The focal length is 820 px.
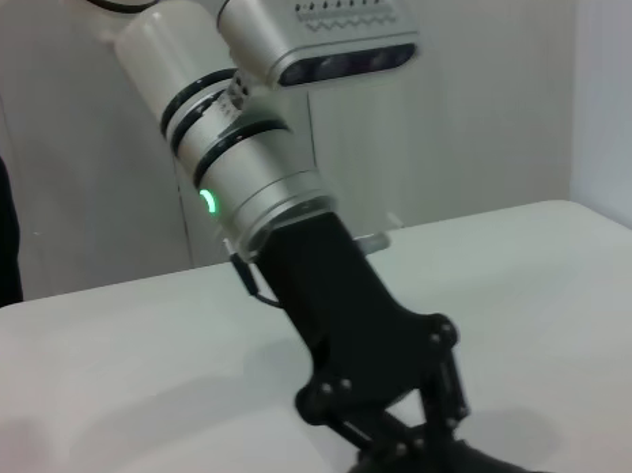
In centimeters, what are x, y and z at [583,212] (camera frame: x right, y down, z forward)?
(26.9, -2.4, 82.3)

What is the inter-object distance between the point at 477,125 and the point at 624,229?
0.547m

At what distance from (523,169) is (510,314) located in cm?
58.5

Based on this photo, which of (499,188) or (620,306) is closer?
(620,306)

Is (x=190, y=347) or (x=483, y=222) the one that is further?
(x=483, y=222)

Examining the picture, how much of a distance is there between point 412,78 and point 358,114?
0.329 meters

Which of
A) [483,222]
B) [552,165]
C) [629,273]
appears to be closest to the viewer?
[629,273]

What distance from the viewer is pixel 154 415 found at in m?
0.555

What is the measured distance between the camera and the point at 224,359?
2.020 feet

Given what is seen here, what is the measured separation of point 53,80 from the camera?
183.8 cm

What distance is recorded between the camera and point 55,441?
0.539 metres

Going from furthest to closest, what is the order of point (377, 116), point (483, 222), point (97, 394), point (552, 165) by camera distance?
point (377, 116), point (552, 165), point (483, 222), point (97, 394)

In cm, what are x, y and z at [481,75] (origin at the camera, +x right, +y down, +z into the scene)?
(25.4, -24.7, 125.8)

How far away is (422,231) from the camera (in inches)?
31.81

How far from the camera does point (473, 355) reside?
587 millimetres

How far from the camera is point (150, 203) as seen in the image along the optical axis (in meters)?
1.997

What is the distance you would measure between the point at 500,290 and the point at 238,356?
0.737 feet

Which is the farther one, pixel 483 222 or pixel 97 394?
pixel 483 222

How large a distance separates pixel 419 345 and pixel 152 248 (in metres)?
1.718

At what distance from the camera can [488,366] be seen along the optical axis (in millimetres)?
572

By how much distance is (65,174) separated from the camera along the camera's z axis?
1.923 metres

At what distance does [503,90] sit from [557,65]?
0.143 meters

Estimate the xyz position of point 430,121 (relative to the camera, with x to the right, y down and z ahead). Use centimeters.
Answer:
(20.4, -20.6, 146.8)
